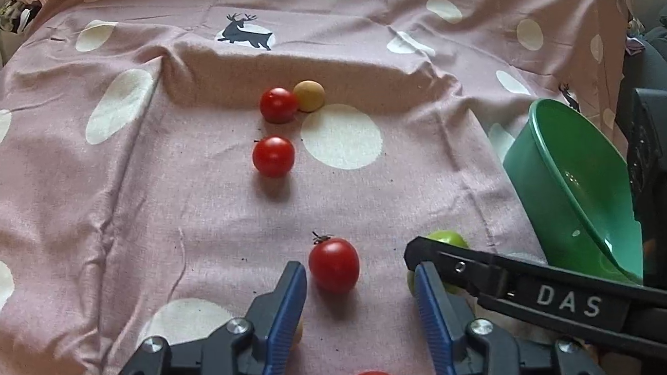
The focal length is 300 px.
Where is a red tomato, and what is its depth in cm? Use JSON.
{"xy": [334, 271], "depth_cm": 14.8}
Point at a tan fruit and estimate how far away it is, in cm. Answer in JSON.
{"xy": [309, 95], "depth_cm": 22.3}
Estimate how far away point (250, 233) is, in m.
0.165
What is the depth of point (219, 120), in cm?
20.3
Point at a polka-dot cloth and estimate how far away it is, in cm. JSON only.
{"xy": [120, 193], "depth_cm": 12.7}
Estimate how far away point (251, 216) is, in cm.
17.1
